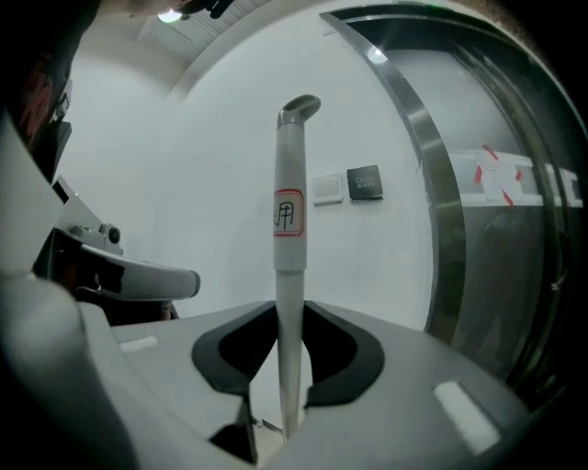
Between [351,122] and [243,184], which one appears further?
[243,184]

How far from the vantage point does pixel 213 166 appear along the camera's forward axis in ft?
2.042

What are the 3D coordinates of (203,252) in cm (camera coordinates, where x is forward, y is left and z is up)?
(63.2, 46.6, -9.5)

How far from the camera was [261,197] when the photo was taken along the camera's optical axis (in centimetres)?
49.1

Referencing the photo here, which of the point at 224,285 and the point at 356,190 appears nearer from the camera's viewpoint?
the point at 356,190

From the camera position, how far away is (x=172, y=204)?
32.89 inches

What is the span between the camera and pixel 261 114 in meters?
0.514

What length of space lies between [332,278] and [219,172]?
68.1 cm

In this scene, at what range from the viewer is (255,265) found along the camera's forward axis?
1.612ft

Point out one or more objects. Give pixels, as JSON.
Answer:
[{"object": "dark metal-framed doorway", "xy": [441, 210]}]

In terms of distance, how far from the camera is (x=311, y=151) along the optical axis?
0.421m

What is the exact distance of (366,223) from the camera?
0.345 m

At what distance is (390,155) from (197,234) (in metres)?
0.889

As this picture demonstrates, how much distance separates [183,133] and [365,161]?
58.92 inches

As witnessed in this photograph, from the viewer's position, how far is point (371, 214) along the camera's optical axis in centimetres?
34.0

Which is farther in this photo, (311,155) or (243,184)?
(243,184)

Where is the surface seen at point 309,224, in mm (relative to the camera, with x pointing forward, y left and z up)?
(414, -43, 30)

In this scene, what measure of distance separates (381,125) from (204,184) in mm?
826
